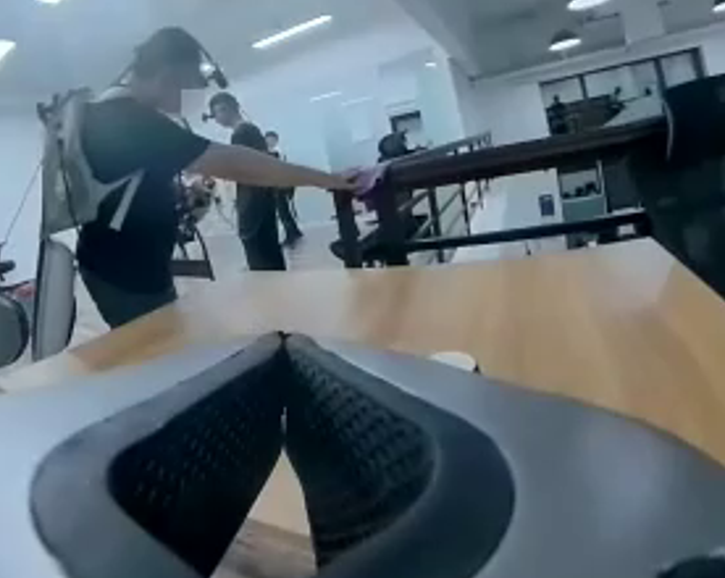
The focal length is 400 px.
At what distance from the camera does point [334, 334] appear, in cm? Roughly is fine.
79
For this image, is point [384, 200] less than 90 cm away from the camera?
No.
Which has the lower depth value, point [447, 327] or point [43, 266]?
point [447, 327]
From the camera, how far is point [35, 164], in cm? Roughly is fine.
449
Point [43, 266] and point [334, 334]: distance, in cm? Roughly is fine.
83
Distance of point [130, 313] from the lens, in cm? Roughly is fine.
108
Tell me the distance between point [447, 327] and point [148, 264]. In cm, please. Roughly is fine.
86
